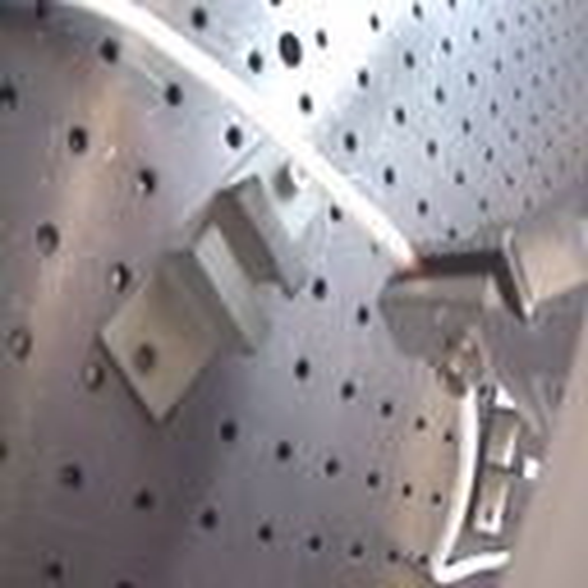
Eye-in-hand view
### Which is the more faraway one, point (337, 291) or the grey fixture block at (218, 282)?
Point (337, 291)

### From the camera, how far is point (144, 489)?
14.6 cm

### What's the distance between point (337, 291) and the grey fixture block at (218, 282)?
7.1 cm

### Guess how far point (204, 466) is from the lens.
15.8 cm

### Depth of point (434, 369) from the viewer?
22.7 cm

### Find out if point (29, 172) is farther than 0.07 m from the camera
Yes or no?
Yes

